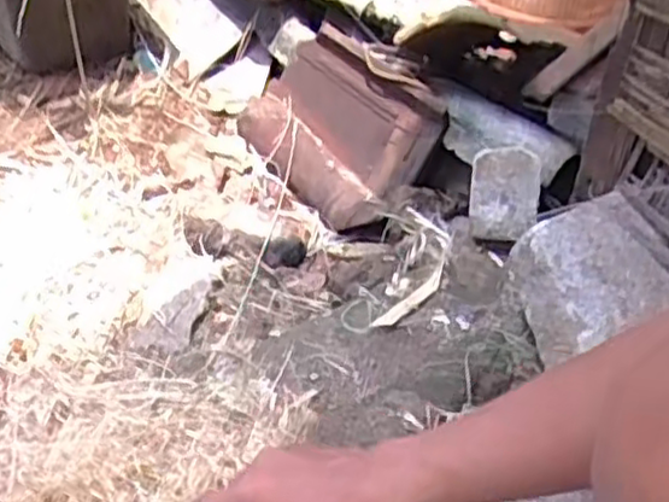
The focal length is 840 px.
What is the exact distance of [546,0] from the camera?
1196mm

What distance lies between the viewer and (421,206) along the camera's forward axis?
1017 mm

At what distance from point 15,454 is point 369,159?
56.4 centimetres

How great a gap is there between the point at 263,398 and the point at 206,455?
0.074 meters

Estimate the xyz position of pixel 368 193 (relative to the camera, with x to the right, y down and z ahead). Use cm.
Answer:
(4.2, -7.2, 104.8)

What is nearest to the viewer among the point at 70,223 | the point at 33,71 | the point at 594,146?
the point at 594,146

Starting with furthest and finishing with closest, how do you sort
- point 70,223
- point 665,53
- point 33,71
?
1. point 33,71
2. point 70,223
3. point 665,53

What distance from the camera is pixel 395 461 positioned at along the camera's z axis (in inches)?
20.39

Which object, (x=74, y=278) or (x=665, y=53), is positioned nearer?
(x=665, y=53)

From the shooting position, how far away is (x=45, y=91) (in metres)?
1.149

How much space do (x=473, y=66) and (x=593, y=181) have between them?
336mm

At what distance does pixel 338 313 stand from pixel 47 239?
363mm

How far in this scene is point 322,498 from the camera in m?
0.523

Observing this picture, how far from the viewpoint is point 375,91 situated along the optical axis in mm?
1060

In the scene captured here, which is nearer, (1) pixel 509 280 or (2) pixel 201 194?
(1) pixel 509 280

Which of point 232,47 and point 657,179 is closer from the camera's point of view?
point 657,179

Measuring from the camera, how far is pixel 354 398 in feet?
2.668

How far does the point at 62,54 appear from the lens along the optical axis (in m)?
1.136

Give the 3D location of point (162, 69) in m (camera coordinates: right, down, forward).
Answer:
(-0.260, -0.274, 1.259)

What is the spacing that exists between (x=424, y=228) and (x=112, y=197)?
40.0 centimetres

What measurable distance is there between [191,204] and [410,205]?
27.8cm

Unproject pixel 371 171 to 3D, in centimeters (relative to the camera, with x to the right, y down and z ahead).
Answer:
(4.7, -10.0, 106.4)

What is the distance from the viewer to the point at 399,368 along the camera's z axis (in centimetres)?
82.6
